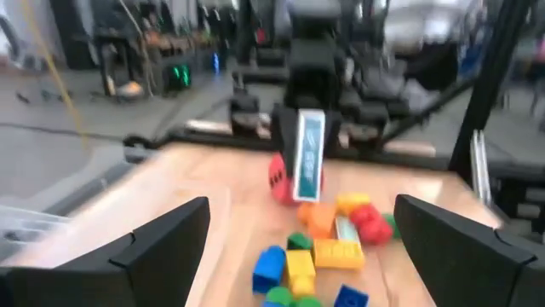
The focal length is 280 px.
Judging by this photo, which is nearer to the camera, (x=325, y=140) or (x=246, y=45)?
(x=325, y=140)

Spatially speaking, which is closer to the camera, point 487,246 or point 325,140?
point 487,246

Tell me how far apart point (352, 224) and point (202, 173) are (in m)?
0.326

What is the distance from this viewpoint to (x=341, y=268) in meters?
0.370

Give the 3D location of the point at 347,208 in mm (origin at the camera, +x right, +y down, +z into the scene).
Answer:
(121, 87, 462)

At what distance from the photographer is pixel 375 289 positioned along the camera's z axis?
0.341m

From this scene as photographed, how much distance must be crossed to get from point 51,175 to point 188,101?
7.790ft

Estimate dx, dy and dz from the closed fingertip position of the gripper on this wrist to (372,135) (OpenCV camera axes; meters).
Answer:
(0.107, -0.045, 0.220)

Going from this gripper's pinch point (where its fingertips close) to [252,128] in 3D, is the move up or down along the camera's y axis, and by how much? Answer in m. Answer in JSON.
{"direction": "up", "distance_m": 0.054}

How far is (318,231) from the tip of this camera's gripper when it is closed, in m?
0.319

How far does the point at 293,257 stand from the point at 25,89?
5.843m

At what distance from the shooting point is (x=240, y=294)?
32.8 centimetres

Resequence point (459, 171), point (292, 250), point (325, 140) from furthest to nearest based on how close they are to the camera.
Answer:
point (459, 171)
point (292, 250)
point (325, 140)

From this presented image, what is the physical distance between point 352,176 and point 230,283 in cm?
37.8

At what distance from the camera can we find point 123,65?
168.45 inches

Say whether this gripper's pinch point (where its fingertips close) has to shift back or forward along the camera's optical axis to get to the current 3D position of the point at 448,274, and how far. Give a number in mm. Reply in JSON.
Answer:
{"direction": "back", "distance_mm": 31}

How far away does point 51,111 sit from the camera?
3588 millimetres

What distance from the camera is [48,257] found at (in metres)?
0.358

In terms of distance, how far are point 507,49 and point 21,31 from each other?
225.00 inches

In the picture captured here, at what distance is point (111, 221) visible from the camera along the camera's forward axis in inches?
17.03

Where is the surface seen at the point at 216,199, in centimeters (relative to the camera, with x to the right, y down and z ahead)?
(-10.7, 7.9, 50.7)

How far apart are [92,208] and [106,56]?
451.3cm

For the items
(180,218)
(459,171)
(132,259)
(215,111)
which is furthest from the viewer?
(215,111)

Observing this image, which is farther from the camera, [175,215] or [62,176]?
[62,176]

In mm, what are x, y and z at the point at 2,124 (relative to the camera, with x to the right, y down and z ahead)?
(-3075, -368, 3091)

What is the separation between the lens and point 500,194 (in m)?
0.634

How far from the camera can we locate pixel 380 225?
1.338ft
